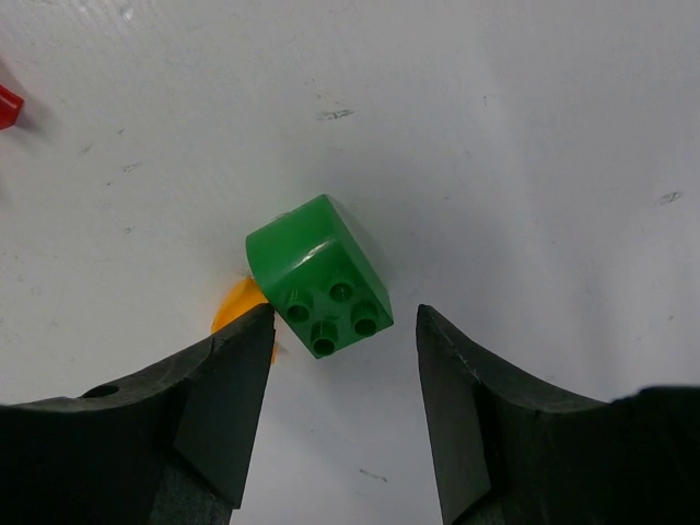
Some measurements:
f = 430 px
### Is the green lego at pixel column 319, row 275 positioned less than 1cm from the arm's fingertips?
No

